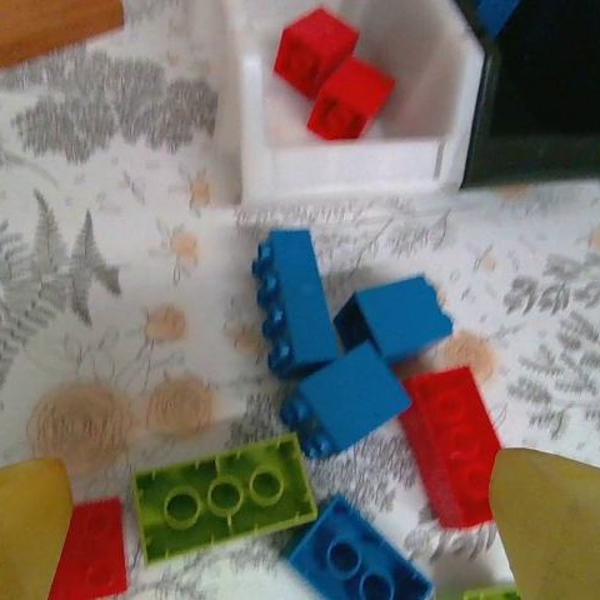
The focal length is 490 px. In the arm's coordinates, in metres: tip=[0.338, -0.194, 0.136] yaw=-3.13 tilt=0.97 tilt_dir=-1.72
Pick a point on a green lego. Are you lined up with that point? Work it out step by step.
Green lego: at (250, 490)
Going straight down, the gripper lands at: (219, 521)
Offset right in the image ≈ 0.010 m
Offset up in the image ≈ 0.010 m
Image right, in the arm's axes = (cos(yaw), sin(yaw)) = (cos(-3.13), sin(-3.13)) = (-1.000, -0.012)
Image up, in the arm's axes = (-sin(yaw), cos(yaw)) = (0.012, -1.000)
Move = offset right × image right + offset up × image up = 0.010 × (-1.000, -0.012) + 0.010 × (0.012, -1.000) = (-0.010, -0.010) m
New position = tip + move = (0.338, -0.194) + (-0.010, -0.010) = (0.328, -0.204) m
Distance to move = √((-0.010)² + (-0.010)²) = 0.014 m
Lined up (within 0.02 m)? 0.014 < 0.02, so yes
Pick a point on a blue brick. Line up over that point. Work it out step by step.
Blue brick: at (350, 396)
Going straight down, the gripper lands at: (219, 521)
Offset right in the image ≈ 0.049 m
Offset up in the image ≈ 0.044 m
Image right, in the arm's axes = (cos(yaw), sin(yaw)) = (cos(-3.13), sin(-3.13)) = (-1.000, -0.012)
Image up, in the arm's axes = (-sin(yaw), cos(yaw)) = (0.012, -1.000)
Move = offset right × image right + offset up × image up = 0.049 × (-1.000, -0.012) + 0.044 × (0.012, -1.000) = (-0.048, -0.045) m
New position = tip + move = (0.338, -0.194) + (-0.048, -0.045) = (0.290, -0.239) m
Distance to move = √((-0.048)² + (-0.045)²) = 0.066 m
Lined up before the move (within 0.02 m)? 0.066 ≥ 0.02, so no
